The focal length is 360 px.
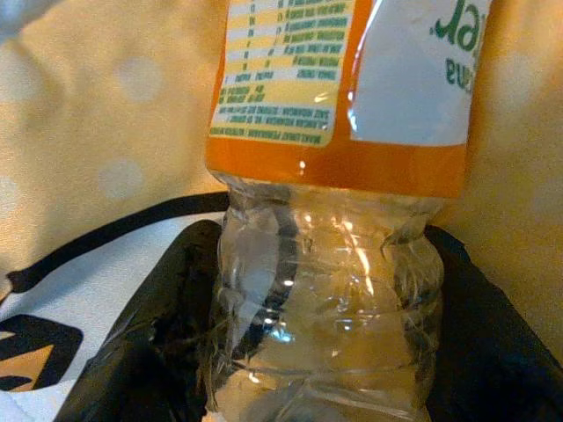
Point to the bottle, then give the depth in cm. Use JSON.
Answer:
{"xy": [325, 221], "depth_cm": 6.6}

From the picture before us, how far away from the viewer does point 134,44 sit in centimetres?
9.5

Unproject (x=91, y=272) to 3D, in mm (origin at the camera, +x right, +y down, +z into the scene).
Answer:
(-54, 19, 105)

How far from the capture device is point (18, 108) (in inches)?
3.81

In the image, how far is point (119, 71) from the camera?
3.81 inches

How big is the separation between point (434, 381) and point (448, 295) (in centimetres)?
1.7

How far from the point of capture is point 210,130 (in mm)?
74

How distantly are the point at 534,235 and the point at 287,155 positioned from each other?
0.213ft

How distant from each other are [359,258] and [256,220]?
0.068 ft

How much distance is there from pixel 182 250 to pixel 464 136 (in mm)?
60

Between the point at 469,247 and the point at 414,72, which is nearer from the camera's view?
the point at 414,72

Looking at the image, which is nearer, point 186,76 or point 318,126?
point 318,126

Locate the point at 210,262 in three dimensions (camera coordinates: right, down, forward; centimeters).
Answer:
(-1.4, 1.2, 7.7)

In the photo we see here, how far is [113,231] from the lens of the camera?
0.10 m

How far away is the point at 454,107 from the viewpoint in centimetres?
6.5

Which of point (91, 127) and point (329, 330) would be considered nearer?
point (329, 330)

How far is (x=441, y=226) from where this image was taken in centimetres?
9.2

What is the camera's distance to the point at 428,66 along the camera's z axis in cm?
6.1
